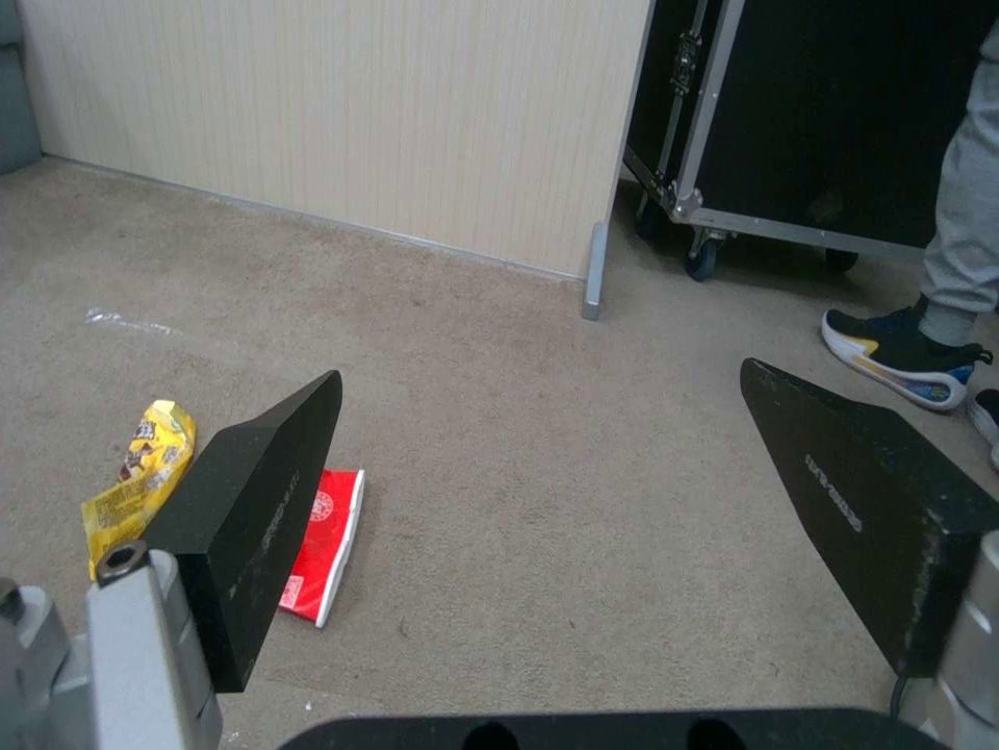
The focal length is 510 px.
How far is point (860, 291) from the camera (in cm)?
143.0
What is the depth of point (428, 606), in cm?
55.7
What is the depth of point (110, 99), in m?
1.041
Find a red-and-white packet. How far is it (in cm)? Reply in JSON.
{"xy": [317, 571], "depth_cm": 53.9}
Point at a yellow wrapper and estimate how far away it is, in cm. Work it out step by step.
Location: (116, 517)
Endpoints: (88, 554), (185, 411)
Size in pixels = sqrt((185 - 88)**2 + (554 - 411)**2) = 173 px
True size ~ 18.8 cm
Depth = focal length * true size / size in pixels = 510 * 18.8 / 173 = 55.4 cm
